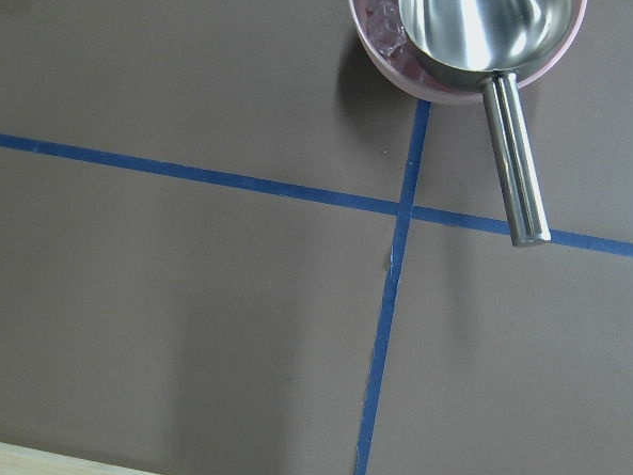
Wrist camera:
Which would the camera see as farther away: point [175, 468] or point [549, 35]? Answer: point [175, 468]
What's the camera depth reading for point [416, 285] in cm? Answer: 36.7
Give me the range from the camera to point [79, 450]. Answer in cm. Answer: 37.2
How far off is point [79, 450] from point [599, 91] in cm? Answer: 47.5
